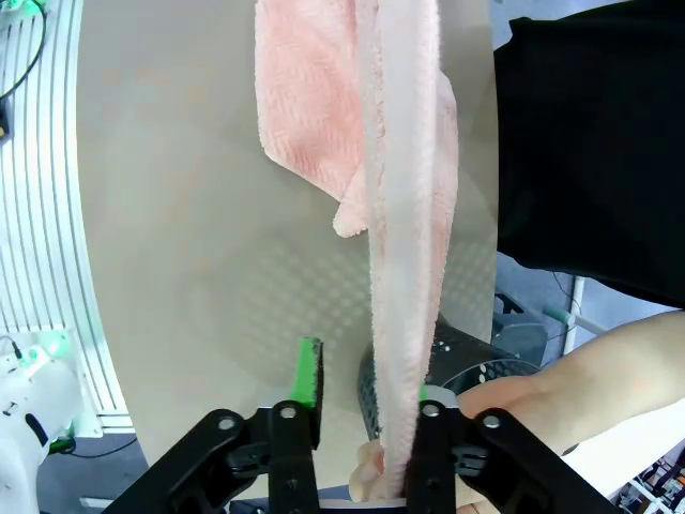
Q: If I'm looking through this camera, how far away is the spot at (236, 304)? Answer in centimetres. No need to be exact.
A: 51 cm
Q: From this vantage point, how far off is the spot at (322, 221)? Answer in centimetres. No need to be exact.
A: 51 cm
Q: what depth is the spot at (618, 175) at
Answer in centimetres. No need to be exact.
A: 36 cm
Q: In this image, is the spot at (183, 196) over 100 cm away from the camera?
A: nope
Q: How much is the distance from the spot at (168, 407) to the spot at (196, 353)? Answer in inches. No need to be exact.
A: 4 in
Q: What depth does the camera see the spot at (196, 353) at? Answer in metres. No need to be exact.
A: 0.51 m
